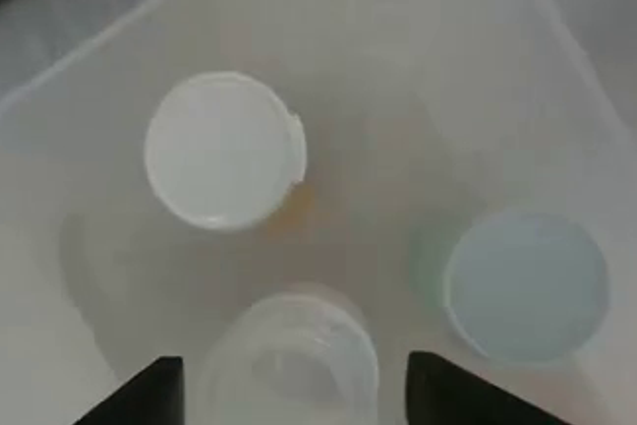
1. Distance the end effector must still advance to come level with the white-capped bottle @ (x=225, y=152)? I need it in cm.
Around 1.6cm forward.
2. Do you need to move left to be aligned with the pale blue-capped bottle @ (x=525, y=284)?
nope
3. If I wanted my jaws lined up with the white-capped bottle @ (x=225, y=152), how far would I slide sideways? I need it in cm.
Maybe 1.5cm left.
